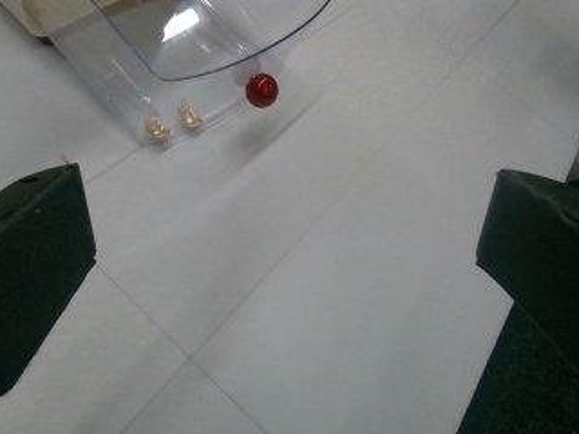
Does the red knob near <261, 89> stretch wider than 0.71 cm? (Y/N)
Y
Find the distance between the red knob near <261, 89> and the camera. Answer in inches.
7.8 in
